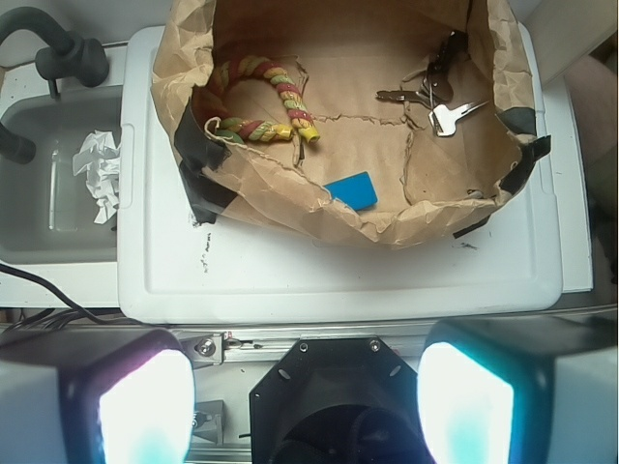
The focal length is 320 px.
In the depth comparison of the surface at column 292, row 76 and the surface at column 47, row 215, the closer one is the surface at column 292, row 76.
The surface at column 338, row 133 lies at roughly 29.5 centimetres from the camera.
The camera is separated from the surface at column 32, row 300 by 29.4 centimetres.
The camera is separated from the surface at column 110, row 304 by 29.2 centimetres.
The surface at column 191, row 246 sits 28.9 centimetres from the camera.
